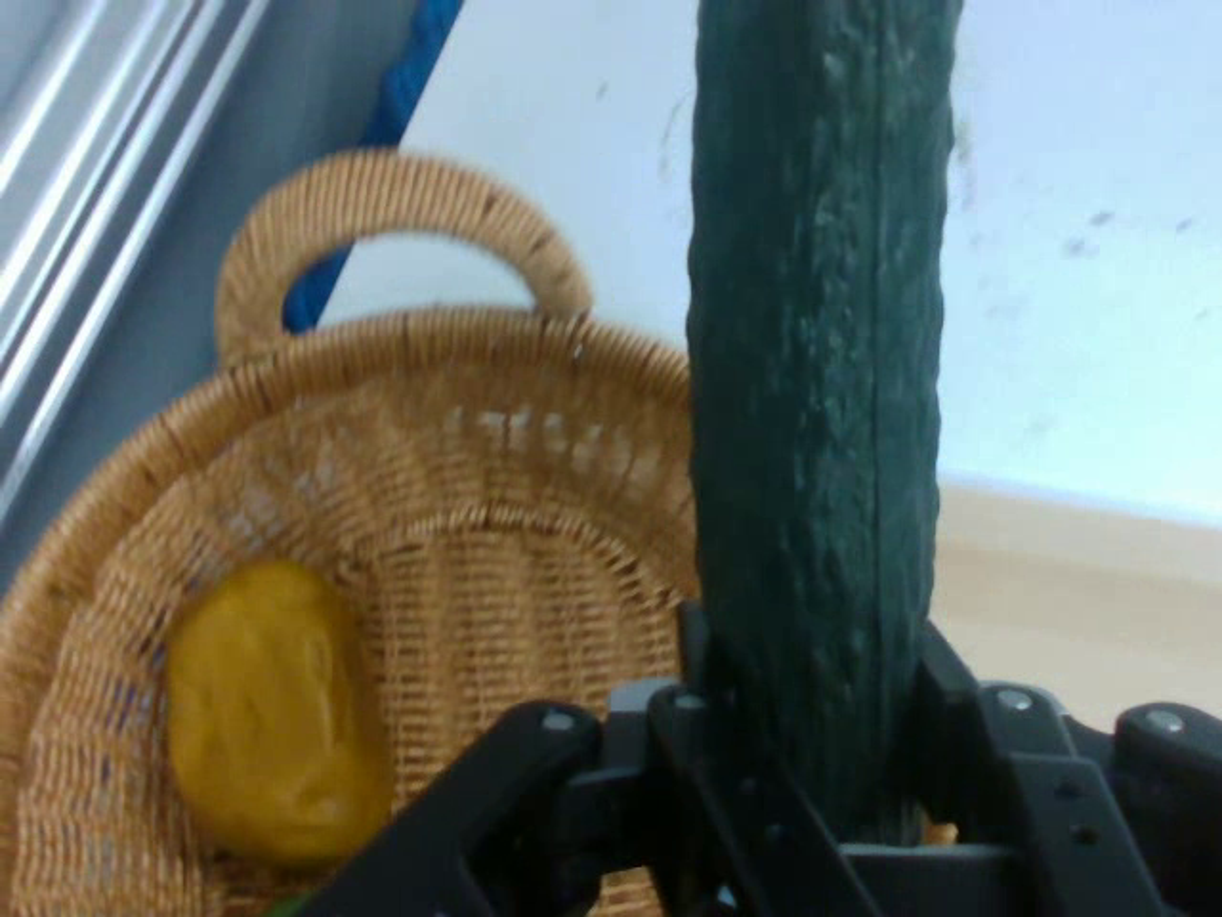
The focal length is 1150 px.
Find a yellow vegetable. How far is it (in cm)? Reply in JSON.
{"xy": [277, 736], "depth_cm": 32.6}
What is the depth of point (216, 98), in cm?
51.6
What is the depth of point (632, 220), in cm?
44.0
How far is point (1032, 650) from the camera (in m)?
0.38
